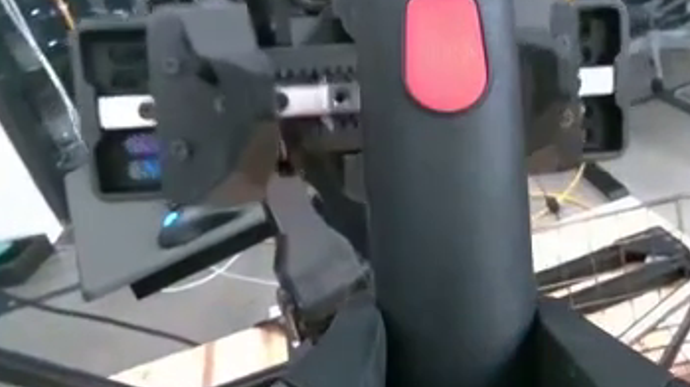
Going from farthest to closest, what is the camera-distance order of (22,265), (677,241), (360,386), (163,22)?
(22,265)
(677,241)
(163,22)
(360,386)

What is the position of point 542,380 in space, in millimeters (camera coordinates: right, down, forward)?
(28, 26, 87)

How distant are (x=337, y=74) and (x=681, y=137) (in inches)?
110.54

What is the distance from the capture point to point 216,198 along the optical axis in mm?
201

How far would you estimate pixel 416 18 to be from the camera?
90 millimetres

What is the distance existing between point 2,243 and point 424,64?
3822mm

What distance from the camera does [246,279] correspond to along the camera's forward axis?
2475mm

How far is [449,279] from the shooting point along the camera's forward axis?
3.49 inches

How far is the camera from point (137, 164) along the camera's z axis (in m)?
0.21

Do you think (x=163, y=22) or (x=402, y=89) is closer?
(x=402, y=89)

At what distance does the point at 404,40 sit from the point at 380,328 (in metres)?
0.04

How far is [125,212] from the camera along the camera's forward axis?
110.5cm

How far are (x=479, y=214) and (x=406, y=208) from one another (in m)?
0.01

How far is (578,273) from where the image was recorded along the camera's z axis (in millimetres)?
683

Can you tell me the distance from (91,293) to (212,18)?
790mm

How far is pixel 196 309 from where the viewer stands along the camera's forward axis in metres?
2.39

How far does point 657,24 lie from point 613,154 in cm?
371.0

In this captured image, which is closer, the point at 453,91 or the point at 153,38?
the point at 453,91

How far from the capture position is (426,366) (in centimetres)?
8.8

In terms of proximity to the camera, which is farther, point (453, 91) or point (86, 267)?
point (86, 267)

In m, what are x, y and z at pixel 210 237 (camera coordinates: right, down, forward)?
(-0.189, 0.064, 0.935)

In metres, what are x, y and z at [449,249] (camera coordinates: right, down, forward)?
(0.015, 0.008, 0.089)

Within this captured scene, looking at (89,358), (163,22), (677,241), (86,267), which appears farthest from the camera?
(89,358)
